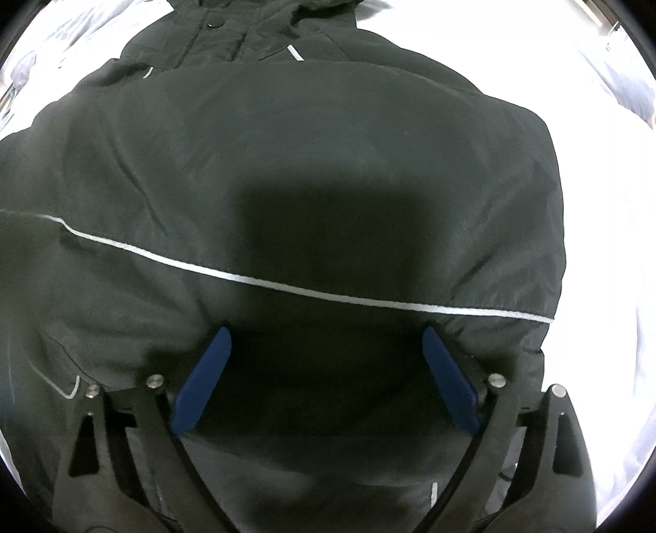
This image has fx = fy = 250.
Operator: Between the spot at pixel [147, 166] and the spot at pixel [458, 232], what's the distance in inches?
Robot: 6.7
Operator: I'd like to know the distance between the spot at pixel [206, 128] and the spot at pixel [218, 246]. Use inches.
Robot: 2.7
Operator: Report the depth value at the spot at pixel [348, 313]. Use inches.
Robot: 4.5
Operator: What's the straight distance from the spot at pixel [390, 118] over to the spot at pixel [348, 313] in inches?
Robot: 4.0
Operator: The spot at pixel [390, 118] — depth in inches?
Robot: 4.4
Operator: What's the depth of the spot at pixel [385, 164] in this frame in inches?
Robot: 4.3
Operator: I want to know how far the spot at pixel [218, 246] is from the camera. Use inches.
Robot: 4.4
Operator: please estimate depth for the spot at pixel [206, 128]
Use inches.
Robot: 4.5
